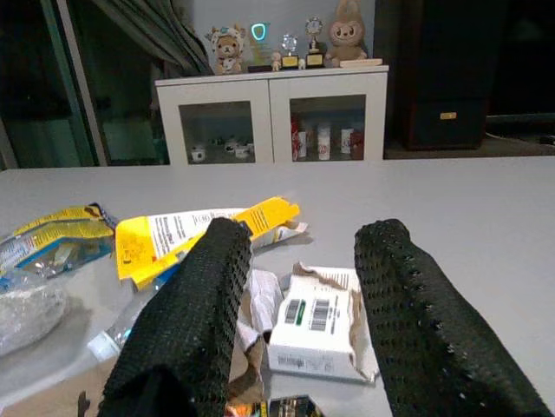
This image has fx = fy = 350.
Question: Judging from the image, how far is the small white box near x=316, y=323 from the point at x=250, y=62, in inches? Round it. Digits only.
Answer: 52

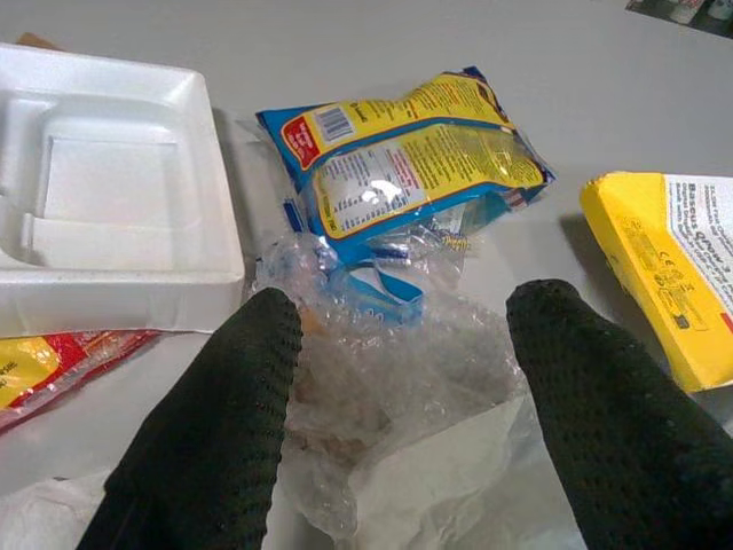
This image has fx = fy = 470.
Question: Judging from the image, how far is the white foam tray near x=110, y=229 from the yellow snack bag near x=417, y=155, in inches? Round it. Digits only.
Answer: 5

